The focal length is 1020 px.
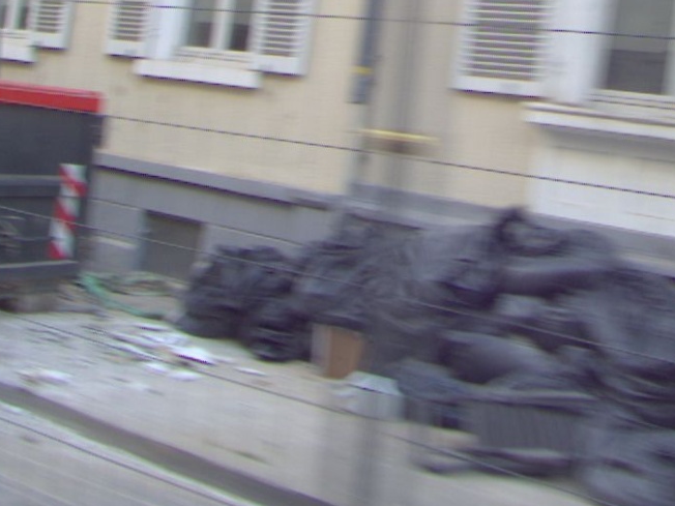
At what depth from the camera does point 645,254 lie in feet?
20.6

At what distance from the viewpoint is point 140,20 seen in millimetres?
9146

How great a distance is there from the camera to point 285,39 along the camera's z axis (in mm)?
8127

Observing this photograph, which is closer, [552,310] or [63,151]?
[552,310]

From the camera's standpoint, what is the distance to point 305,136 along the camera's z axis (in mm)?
8081

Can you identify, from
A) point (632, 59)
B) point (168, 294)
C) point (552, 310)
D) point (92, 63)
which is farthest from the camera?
point (92, 63)

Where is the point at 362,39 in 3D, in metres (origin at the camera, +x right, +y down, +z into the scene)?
(0.19, -1.55, 7.67)

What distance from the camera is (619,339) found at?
573 centimetres

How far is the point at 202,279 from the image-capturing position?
8429 mm

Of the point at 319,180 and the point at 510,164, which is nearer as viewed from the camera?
the point at 510,164

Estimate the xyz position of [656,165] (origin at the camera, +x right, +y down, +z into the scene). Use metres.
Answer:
(2.03, -0.53, 6.29)

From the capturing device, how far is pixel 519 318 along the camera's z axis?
5972 millimetres

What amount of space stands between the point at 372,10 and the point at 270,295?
2.16 m

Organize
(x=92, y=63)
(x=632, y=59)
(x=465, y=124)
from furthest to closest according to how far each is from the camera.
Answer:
(x=92, y=63) > (x=465, y=124) > (x=632, y=59)

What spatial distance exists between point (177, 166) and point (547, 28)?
3584 millimetres

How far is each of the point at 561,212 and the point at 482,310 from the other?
858mm

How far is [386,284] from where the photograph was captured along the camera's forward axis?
6783 mm

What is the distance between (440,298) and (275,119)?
2677mm

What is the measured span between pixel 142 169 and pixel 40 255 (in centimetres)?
170

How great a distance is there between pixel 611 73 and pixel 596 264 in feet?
4.62

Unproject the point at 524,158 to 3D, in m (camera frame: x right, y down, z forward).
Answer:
(1.28, -0.62, 6.86)

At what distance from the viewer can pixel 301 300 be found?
6.99 metres

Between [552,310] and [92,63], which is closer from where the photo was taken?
[552,310]
